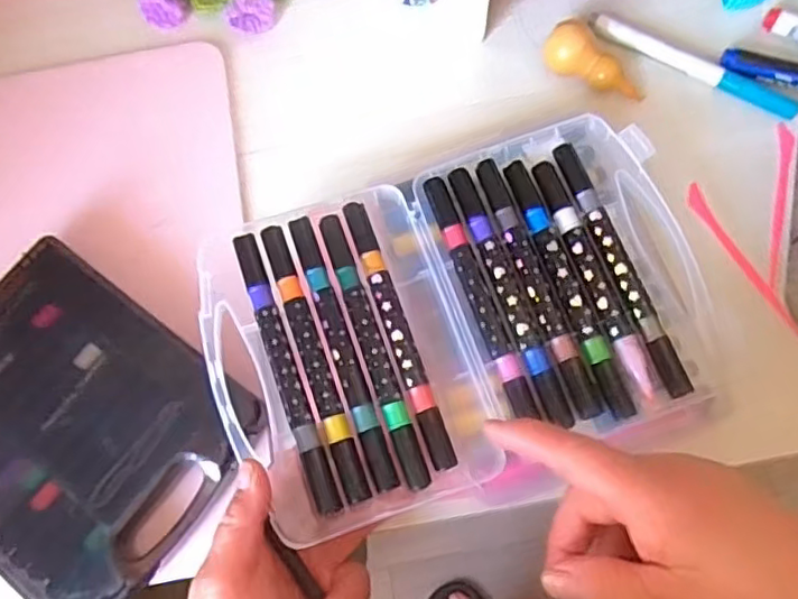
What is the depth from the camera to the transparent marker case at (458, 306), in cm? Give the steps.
Opposite edges: (218, 412), (695, 257)
Actual span across the view: about 26.1 cm
Apparent span = sqrt((695 - 218)^2 + (412 - 257)^2) = 502 px
Focal length: about 690 px
Distance from the camera = focal length * actual span / apparent span = 690 * 26.1 / 502 = 35.9 cm
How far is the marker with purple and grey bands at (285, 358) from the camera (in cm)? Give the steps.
Opposite edges: (240, 235), (331, 514)
Actual span across the view: about 14.8 cm
Apparent span = sqrt((331 - 240)^2 + (514 - 235)^2) = 293 px
Distance from the camera = focal length * actual span / apparent span = 690 * 14.8 / 293 = 34.9 cm
